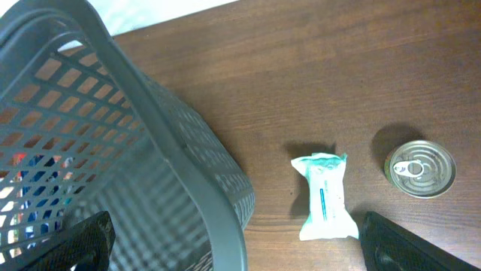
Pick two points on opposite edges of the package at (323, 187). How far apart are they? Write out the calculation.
True size: about 12.1 cm
Opposite edges: (320, 153), (329, 238)
Size in the image = sqrt((329 - 320)^2 + (238 - 153)^2) = 85 px
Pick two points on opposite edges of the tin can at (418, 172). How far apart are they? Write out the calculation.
True size: about 7.3 cm
Opposite edges: (409, 193), (432, 142)
Size in the image = sqrt((432 - 409)^2 + (193 - 142)^2) = 56 px
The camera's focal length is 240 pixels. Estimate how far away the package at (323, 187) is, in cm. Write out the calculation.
Depth = focal length * true size / size in the image = 240 * 12.1 / 85 = 34.2 cm
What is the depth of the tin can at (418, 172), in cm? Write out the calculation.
Depth = focal length * true size / size in the image = 240 * 7.3 / 56 = 31.3 cm
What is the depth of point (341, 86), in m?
0.390
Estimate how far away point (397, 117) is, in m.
0.363
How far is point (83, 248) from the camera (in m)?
0.077
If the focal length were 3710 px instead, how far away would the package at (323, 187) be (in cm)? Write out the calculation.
Depth = focal length * true size / size in the image = 3710 * 12.1 / 85 = 528.1 cm
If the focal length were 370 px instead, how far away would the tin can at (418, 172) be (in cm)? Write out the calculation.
Depth = focal length * true size / size in the image = 370 * 7.3 / 56 = 48.2 cm
